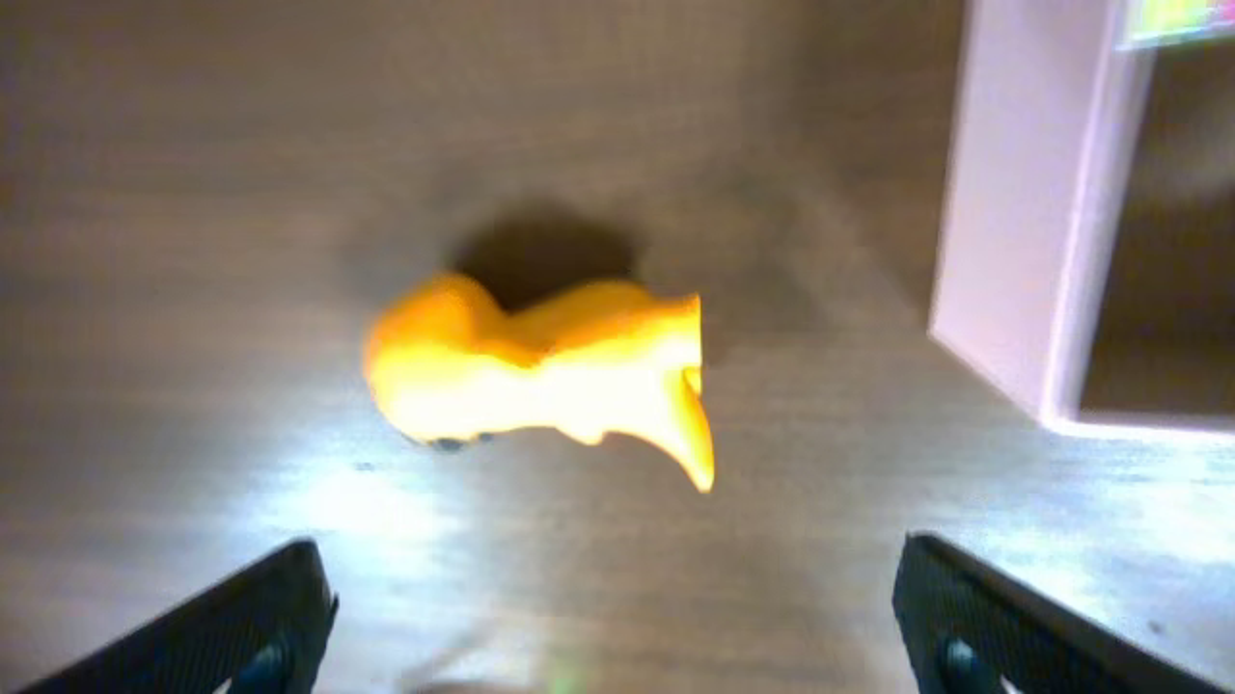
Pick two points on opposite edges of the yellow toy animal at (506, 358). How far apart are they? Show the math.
Physical size ≈ 14.0 cm
Edge pixels: (371, 334), (699, 393)
Size in the image = √((699 - 371)² + (393 - 334)²) = 333 px
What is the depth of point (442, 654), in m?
0.371
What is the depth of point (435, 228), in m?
0.299
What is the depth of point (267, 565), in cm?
8.1
